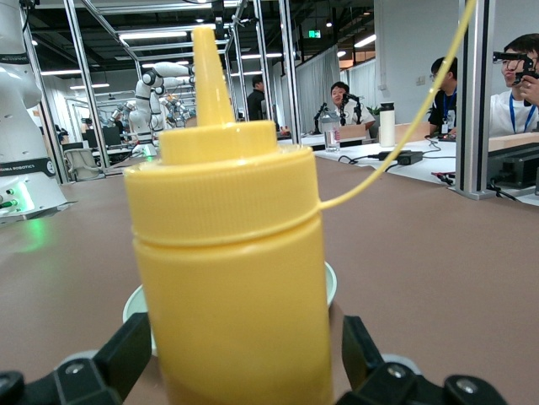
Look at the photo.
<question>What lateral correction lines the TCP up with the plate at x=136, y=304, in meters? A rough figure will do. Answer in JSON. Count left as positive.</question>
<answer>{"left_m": 0.12}</answer>
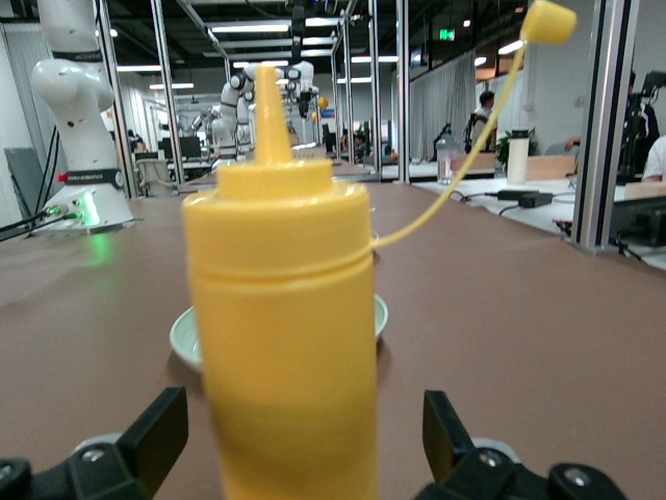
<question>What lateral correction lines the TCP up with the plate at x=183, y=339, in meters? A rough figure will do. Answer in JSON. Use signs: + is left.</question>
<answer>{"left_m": 0.12}</answer>
